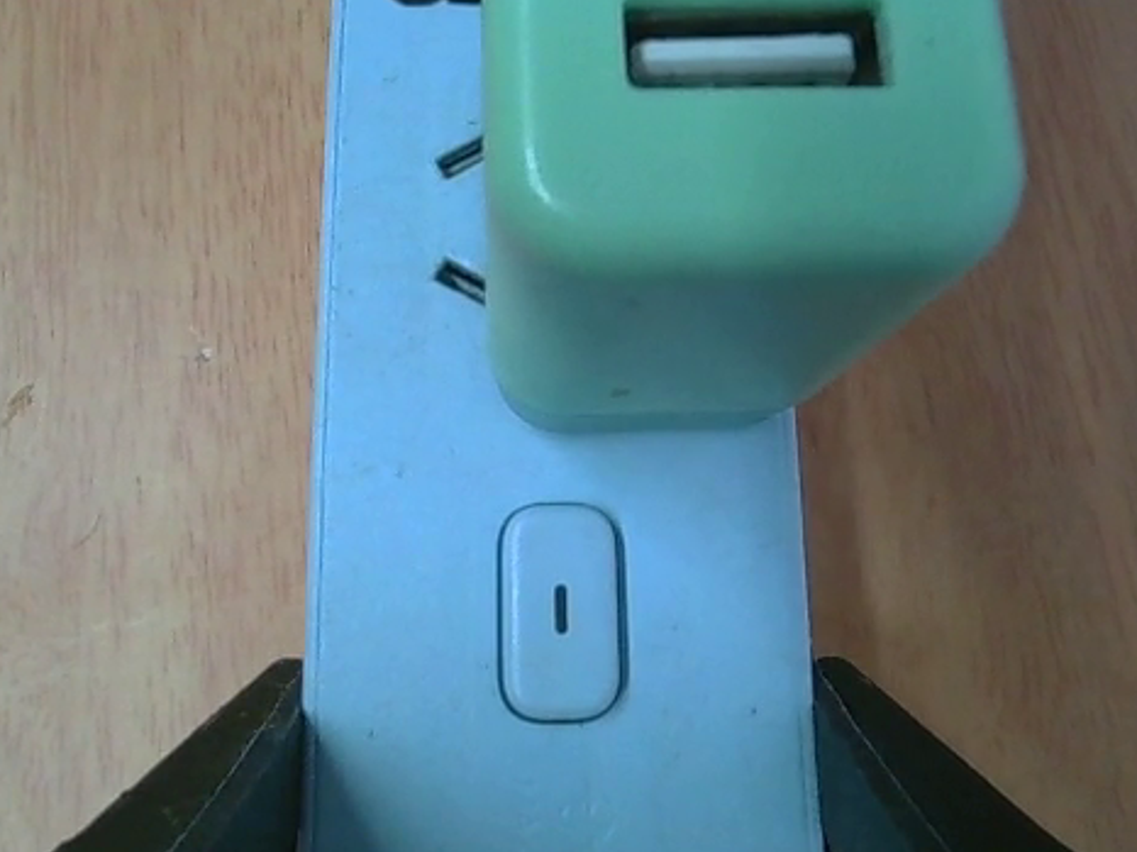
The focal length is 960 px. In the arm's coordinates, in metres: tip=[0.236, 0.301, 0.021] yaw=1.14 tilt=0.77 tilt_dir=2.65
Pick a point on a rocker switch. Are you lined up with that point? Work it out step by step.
Rocker switch: pixel (562, 613)
Spot straight below the gripper: (557, 711)
Offset right in the image: about -0.001 m
Offset up in the image: about 0.009 m
Image right, in the arm's axes = (cos(yaw), sin(yaw)) = (cos(1.14), sin(1.14)) = (0.418, 0.909)
Image up, in the arm's axes = (-sin(yaw), cos(yaw)) = (-0.909, 0.418)
Move = offset right * image right + offset up * image up = -0.001 * (0.418, 0.909) + 0.009 * (-0.909, 0.418) = (-0.009, 0.003) m
Goal = tip + move = (0.236, 0.301) + (-0.009, 0.003) = (0.227, 0.304) m
Distance to move = sqrt((-0.009)^2 + 0.003^2) = 0.009 m
Lined up (within 0.02 m)? 0.009 < 0.02, so yes
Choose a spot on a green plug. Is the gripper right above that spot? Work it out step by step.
Green plug: pixel (742, 159)
Spot straight below the gripper: (557, 711)
Offset right in the image: about 0.005 m
Offset up in the image: about 0.025 m
Image right, in the arm's axes = (cos(yaw), sin(yaw)) = (cos(1.14), sin(1.14)) = (0.418, 0.909)
Image up, in the arm's axes = (-sin(yaw), cos(yaw)) = (-0.909, 0.418)
Move = offset right * image right + offset up * image up = 0.005 * (0.418, 0.909) + 0.025 * (-0.909, 0.418) = (-0.021, 0.015) m
Goal = tip + move = (0.236, 0.301) + (-0.021, 0.015) = (0.215, 0.316) m
Distance to move = sqrt((-0.021)^2 + 0.015^2) = 0.026 m
Lined up (within 0.02 m)? 0.026 >= 0.02, so no
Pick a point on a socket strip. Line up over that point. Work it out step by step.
Socket strip: pixel (418, 526)
Spot straight below the gripper: (557, 711)
Offset right in the image: about -0.013 m
Offset up in the image: about 0.016 m
Image right, in the arm's axes = (cos(yaw), sin(yaw)) = (cos(1.14), sin(1.14)) = (0.418, 0.909)
Image up, in the arm's axes = (-sin(yaw), cos(yaw)) = (-0.909, 0.418)
Move = offset right * image right + offset up * image up = -0.013 * (0.418, 0.909) + 0.016 * (-0.909, 0.418) = (-0.020, -0.005) m
Goal = tip + move = (0.236, 0.301) + (-0.020, -0.005) = (0.216, 0.296) m
Distance to move = sqrt((-0.020)^2 + (-0.005)^2) = 0.021 m
Already lined up (within 0.02 m)? 0.021 >= 0.02, so no
